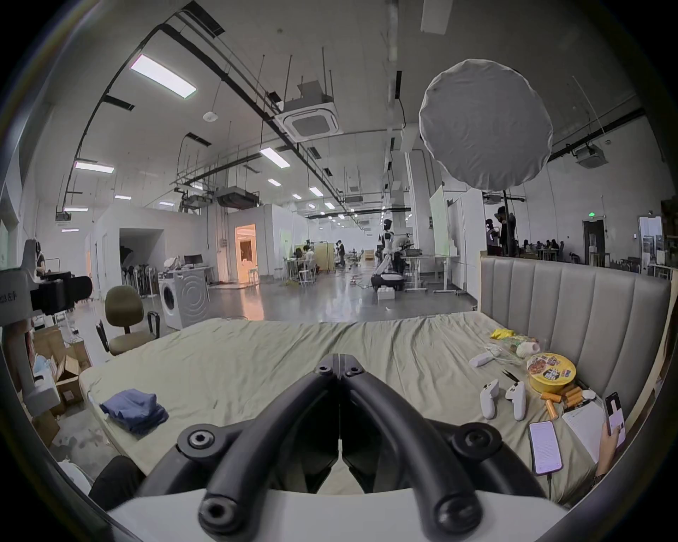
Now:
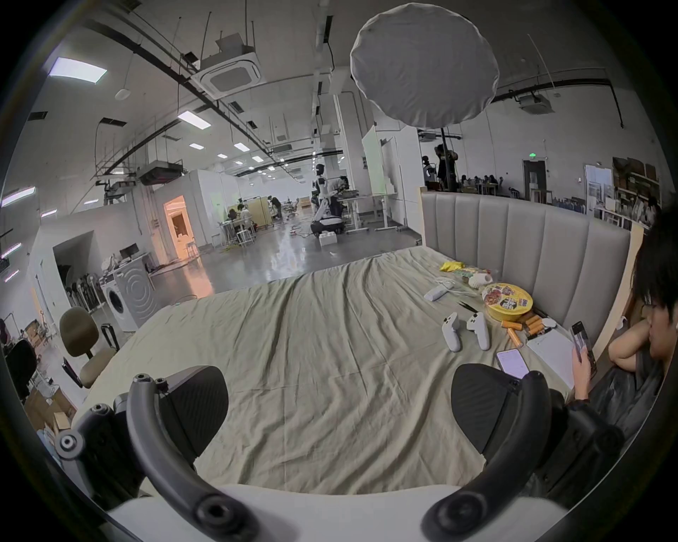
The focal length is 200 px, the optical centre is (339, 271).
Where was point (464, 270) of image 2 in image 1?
[513, 338]
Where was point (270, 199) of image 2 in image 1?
[337, 245]
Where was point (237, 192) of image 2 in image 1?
[306, 233]
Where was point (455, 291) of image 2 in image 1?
[501, 360]
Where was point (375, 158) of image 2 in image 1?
[441, 218]
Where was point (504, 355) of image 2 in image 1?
[537, 427]
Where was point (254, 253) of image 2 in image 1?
[312, 294]
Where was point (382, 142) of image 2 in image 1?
[449, 203]
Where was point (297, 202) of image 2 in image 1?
[361, 253]
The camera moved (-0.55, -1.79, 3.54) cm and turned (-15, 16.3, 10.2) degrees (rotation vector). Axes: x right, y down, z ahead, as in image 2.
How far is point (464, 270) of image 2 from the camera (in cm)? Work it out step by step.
Match in image 1: (513, 338)
Lens distortion: too large to triangulate
Depth by eye ≈ 71.3 cm
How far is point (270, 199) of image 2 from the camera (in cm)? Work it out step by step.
Match in image 1: (337, 245)
Lens distortion: small
Corrected for the turn = (337, 245) rotated by (15, -16.3, -10.2) degrees = (266, 192)
Shift in y = 192 - 199 = -7 px, too small to triangulate
Depth by eye ≈ 679.1 cm
